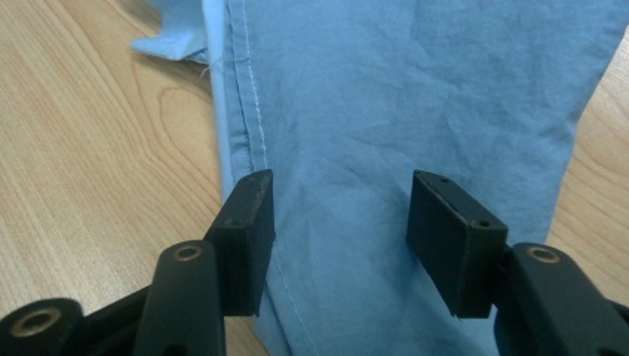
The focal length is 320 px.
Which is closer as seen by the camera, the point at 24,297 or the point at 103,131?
the point at 24,297

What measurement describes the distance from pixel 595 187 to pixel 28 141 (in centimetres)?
21.8

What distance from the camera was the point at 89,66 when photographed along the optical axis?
145 millimetres

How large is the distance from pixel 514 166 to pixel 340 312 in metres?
0.070

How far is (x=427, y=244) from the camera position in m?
0.082

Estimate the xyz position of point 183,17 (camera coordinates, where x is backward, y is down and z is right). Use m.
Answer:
(-0.143, -0.072, -0.058)

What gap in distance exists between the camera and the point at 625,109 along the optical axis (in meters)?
0.128

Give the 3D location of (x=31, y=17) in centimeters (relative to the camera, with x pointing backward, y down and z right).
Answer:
(-15.8, -7.9, -13.9)

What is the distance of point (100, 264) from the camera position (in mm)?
109

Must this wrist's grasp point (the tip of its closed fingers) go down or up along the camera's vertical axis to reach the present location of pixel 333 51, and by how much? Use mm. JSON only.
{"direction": "up", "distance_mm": 57}

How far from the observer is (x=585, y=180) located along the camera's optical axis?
0.381 ft

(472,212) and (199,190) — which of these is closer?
(472,212)

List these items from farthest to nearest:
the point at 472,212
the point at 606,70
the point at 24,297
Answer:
the point at 606,70 > the point at 24,297 > the point at 472,212

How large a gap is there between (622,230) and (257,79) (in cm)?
13.7

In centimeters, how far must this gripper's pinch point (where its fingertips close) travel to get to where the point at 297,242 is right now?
2.7

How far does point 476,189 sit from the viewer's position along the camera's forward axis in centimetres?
10.0

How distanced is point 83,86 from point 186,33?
51 mm

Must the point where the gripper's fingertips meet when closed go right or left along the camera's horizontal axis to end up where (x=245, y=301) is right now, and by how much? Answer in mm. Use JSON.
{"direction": "left", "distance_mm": 24}

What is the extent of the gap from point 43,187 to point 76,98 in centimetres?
4.1

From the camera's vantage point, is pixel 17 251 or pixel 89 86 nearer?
pixel 17 251

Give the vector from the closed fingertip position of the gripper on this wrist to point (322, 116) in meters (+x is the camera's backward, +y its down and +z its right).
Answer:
(0.000, -0.028, -0.006)

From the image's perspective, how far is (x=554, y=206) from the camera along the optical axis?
0.101 m

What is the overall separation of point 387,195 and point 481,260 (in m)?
0.036

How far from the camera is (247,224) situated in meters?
0.069

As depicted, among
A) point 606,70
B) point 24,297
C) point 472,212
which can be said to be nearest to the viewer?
point 472,212

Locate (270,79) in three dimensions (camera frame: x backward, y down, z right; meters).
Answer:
(-0.120, -0.037, -0.016)

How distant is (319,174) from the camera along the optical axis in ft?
0.331
